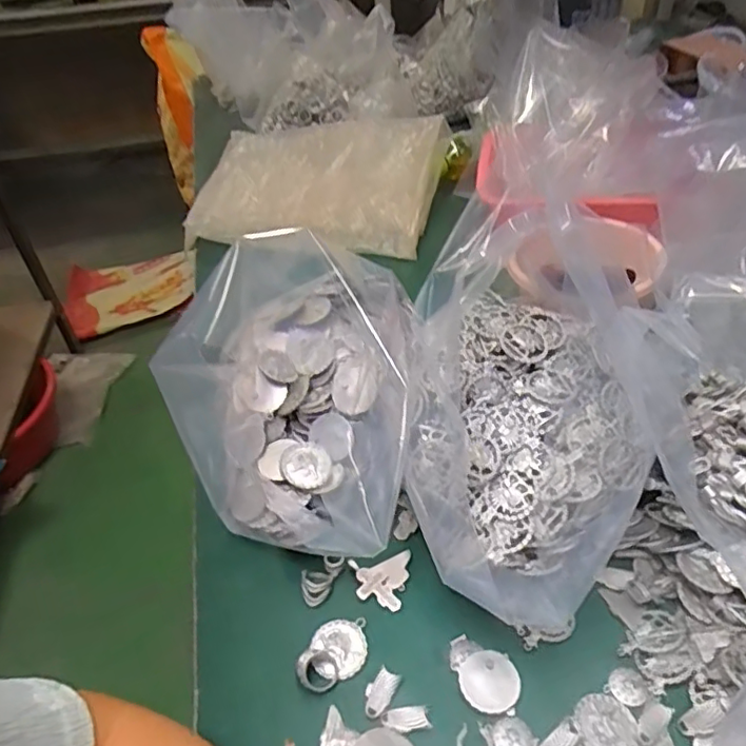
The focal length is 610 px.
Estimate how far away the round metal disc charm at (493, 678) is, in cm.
38.4
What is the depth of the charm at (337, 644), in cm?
40.5
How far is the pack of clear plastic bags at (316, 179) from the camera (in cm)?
86.8
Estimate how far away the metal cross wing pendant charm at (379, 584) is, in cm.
44.0
